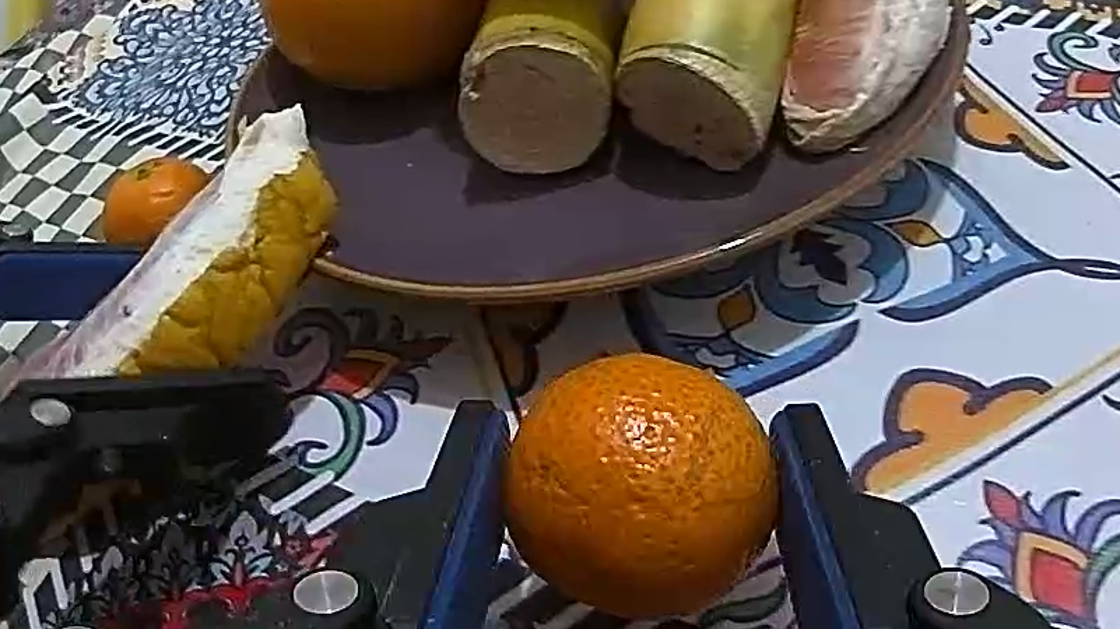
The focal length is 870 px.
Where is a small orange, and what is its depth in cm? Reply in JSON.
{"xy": [636, 482], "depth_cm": 9.8}
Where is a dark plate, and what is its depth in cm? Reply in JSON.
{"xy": [427, 218], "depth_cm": 18.9}
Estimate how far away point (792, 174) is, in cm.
17.7
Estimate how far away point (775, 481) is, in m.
0.106
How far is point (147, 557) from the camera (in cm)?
14.2
